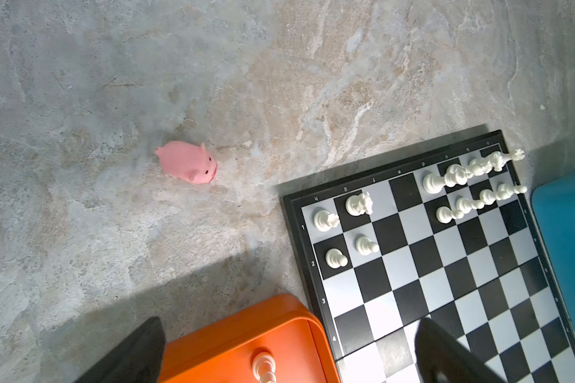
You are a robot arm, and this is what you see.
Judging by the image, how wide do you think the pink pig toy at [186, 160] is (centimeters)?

It measures about 2.9 centimeters.

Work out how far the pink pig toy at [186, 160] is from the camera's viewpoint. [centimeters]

The pink pig toy at [186, 160] sits about 21.7 centimeters away.

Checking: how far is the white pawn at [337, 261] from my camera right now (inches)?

Roughly 9.1 inches from the viewpoint.

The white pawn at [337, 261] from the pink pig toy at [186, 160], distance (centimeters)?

15.1 centimeters

